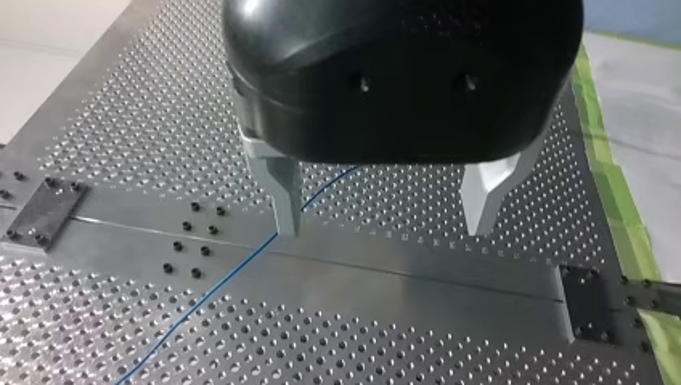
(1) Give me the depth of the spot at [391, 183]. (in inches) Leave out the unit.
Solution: 25.9
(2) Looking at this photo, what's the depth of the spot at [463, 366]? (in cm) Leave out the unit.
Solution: 50.0
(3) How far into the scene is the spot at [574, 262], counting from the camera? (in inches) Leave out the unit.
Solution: 23.9
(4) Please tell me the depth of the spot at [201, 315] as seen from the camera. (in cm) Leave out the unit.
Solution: 49.9
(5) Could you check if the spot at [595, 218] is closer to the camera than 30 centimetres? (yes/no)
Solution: No
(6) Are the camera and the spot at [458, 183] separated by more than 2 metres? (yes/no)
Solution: No
